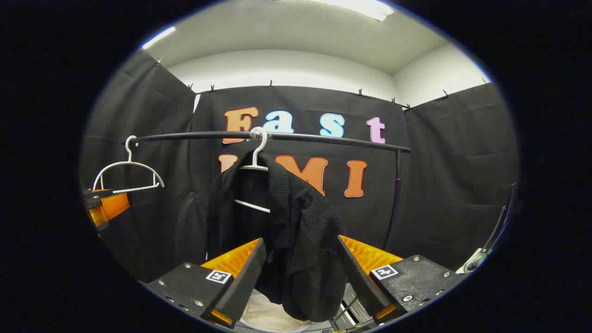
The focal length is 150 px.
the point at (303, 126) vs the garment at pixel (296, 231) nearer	the garment at pixel (296, 231)
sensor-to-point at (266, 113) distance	1117 mm
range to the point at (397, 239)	1098 mm
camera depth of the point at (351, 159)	1131 mm
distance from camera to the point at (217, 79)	1084 mm
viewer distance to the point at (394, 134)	1201 mm
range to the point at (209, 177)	1095 mm
